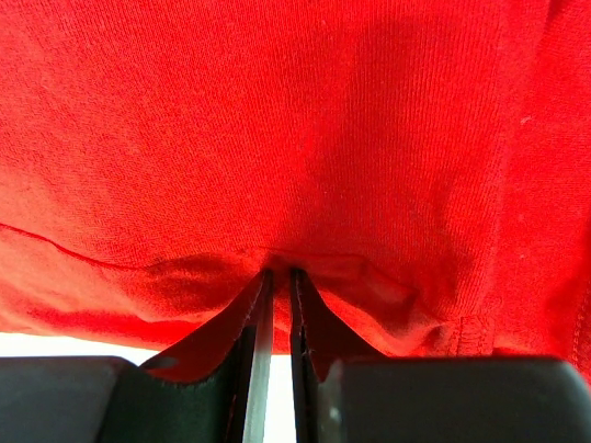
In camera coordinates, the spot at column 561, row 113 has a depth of 9.0 centimetres.
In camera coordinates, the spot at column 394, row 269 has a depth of 12.5 centimetres.
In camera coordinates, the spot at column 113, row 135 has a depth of 9.9 centimetres.
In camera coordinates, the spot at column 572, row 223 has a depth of 11.3 centimetres.
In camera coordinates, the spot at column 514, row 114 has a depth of 8.6 centimetres.
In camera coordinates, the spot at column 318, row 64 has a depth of 8.3 centimetres.
